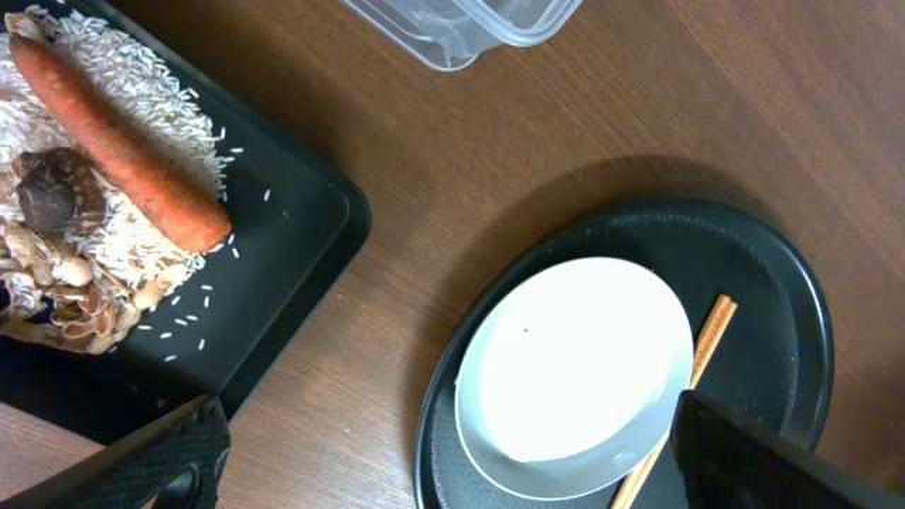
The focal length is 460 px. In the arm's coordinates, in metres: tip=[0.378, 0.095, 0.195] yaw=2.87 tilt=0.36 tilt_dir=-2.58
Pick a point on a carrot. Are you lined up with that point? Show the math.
Carrot: at (180, 209)
Going straight down, the gripper lands at: (371, 249)
Offset right in the picture: about -0.096 m
Offset up in the picture: about 0.029 m
Picture right, in the arm's axes = (cos(yaw), sin(yaw)) = (cos(2.87), sin(2.87)) = (-0.963, 0.268)
Picture up, in the arm's axes = (-sin(yaw), cos(yaw)) = (-0.268, -0.963)
Move = offset right * picture right + offset up * picture up = -0.096 * (-0.963, 0.268) + 0.029 * (-0.268, -0.963) = (0.085, -0.054) m
Target = tip + move = (0.378, 0.095) + (0.085, -0.054) = (0.463, 0.041) m
Length of the move = sqrt(0.085^2 + (-0.054)^2) = 0.101 m
Lined up (within 0.02 m)? 0.101 >= 0.02, so no
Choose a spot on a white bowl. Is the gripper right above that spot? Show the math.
White bowl: at (576, 368)
Going straight down, the gripper lands at: (371, 249)
Offset right in the picture: about 0.148 m
Offset up in the picture: about -0.095 m
Picture right, in the arm's axes = (cos(yaw), sin(yaw)) = (cos(2.87), sin(2.87)) = (-0.963, 0.268)
Picture up, in the arm's axes = (-sin(yaw), cos(yaw)) = (-0.268, -0.963)
Move = offset right * picture right + offset up * picture up = 0.148 * (-0.963, 0.268) + (-0.095) * (-0.268, -0.963) = (-0.117, 0.131) m
Target = tip + move = (0.378, 0.095) + (-0.117, 0.131) = (0.261, 0.226) m
Length of the move = sqrt((-0.117)^2 + 0.131^2) = 0.176 m
Lined up (within 0.02 m)? 0.176 >= 0.02, so no
